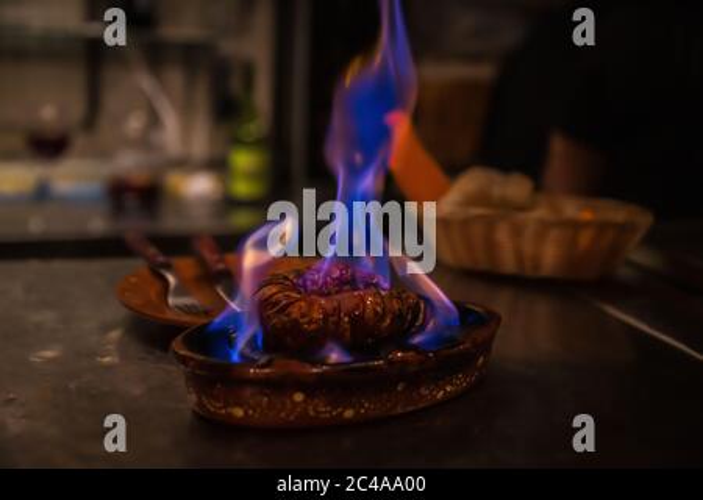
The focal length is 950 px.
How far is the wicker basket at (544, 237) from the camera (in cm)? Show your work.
Edges: (437, 220), (648, 230)
Real size ≈ 30.6 cm
Apparent size = sqrt((648 - 437)^2 + (230 - 220)^2) = 211 px
Distance from the camera = focal length * real size / apparent size = 950 * 30.6 / 211 = 137.8 cm
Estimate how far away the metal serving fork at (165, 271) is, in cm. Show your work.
Edges: (130, 231), (191, 313)
Real size ≈ 13.0 cm
Apparent size = sqrt((191 - 130)^2 + (313 - 231)^2) = 102 px
Distance from the camera = focal length * real size / apparent size = 950 * 13.0 / 102 = 121.1 cm
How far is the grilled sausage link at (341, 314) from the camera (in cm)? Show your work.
Edges: (257, 315), (421, 298)
Real size ≈ 14.3 cm
Apparent size = sqrt((421 - 257)^2 + (315 - 298)^2) = 165 px
Distance from the camera = focal length * real size / apparent size = 950 * 14.3 / 165 = 82.3 cm
